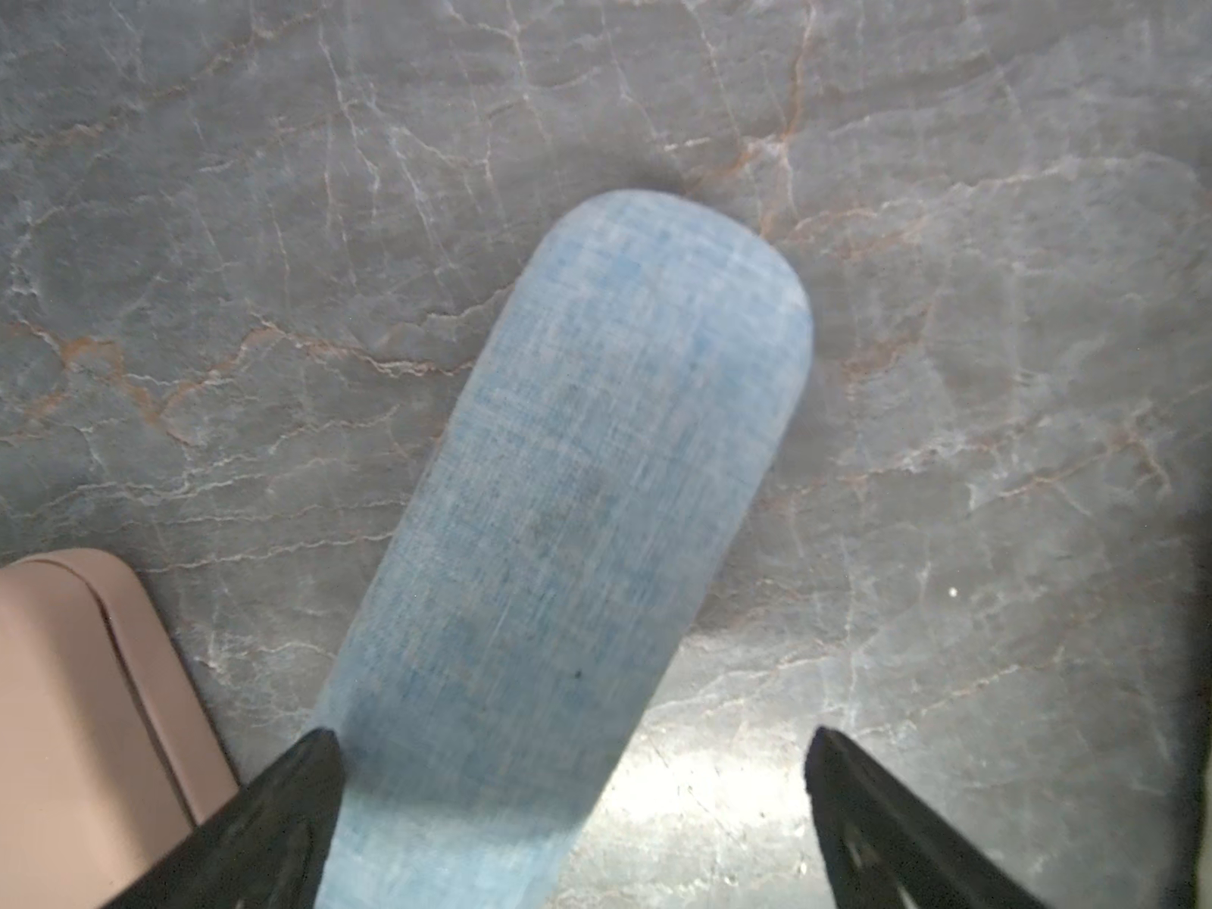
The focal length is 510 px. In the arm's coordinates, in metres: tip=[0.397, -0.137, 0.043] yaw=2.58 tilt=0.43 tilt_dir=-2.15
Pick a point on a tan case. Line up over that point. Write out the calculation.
Tan case: at (39, 755)
Spot straight below the gripper: (576, 745)
Offset right in the image: about -0.110 m
Offset up in the image: about -0.007 m
Image right, in the arm's axes = (cos(yaw), sin(yaw)) = (cos(2.58), sin(2.58)) = (-0.846, 0.533)
Image up, in the arm's axes = (-sin(yaw), cos(yaw)) = (-0.533, -0.846)
Move = offset right * image right + offset up * image up = -0.110 * (-0.846, 0.533) + (-0.007) * (-0.533, -0.846) = (0.097, -0.053) m
New position = tip + move = (0.397, -0.137) + (0.097, -0.053) = (0.494, -0.190) m
Length of the move = sqrt(0.097^2 + (-0.053)^2) = 0.111 m
Lined up before moving (within 0.02 m)? 0.111 >= 0.02, so no
